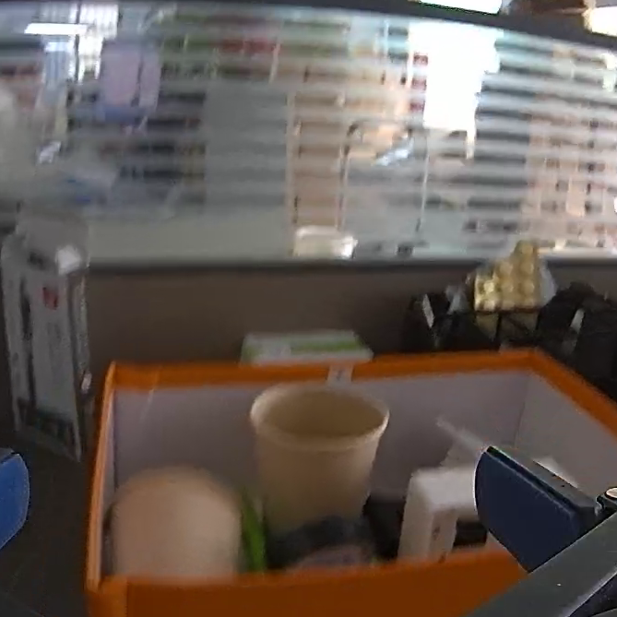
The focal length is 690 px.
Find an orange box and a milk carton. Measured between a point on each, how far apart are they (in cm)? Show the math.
Orange box: pixel (300, 599), depth ≈ 22.7 cm
Milk carton: pixel (48, 338), depth ≈ 46.6 cm
Offset across the image ≈ 17.7 cm
Depth offset = 46.6 - 22.7 = 23.9 cm
Straight-line distance = sqrt(offset across the image^2 + depth offset^2) = sqrt(17.7^2 + 23.9^2) = 29.7 cm
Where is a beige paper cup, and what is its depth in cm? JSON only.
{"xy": [320, 452], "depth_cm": 33.8}
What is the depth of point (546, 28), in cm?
53.4
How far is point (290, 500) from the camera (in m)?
0.35
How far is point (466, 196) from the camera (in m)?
0.56
